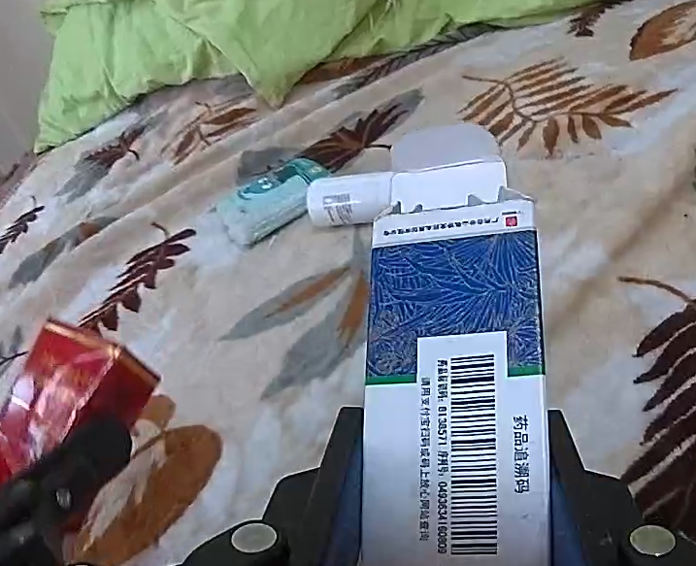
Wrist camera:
Q1. Estimate the distance from the camera to the spot at pixel column 541, row 343.
A1. The depth of the spot at pixel column 541, row 343 is 0.103 meters.

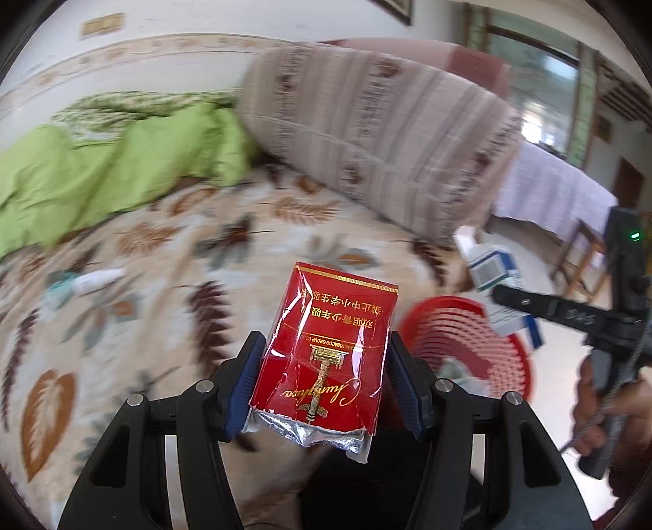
Q2. Estimate the distance from the camera to the spot at pixel column 454, row 250.
A2. The depth of the spot at pixel column 454, row 250 is 0.468 meters.

